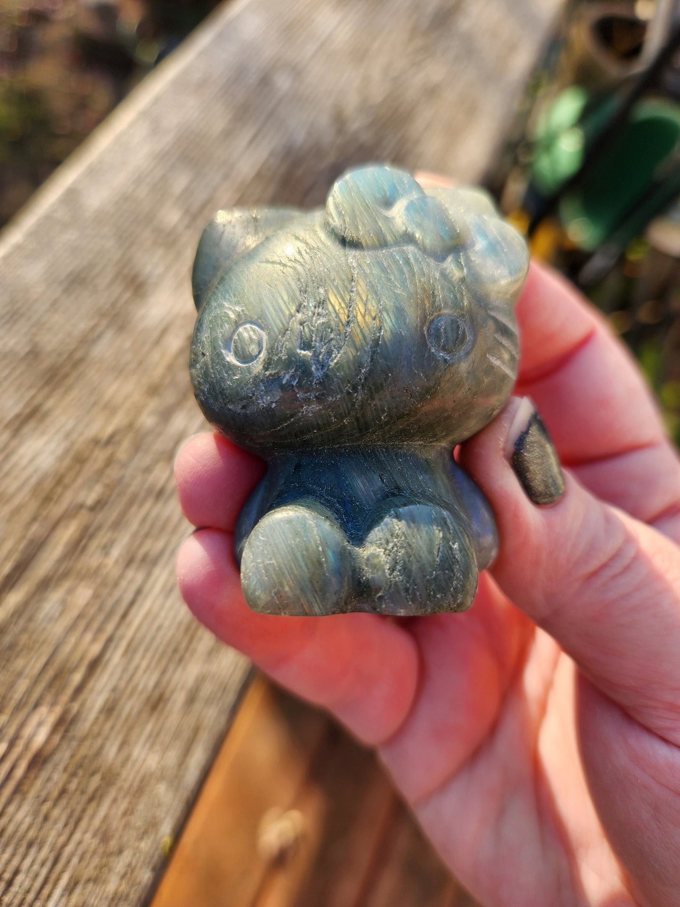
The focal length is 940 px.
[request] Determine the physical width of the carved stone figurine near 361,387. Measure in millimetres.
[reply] ~39 millimetres
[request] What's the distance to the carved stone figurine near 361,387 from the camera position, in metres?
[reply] ~0.113 metres
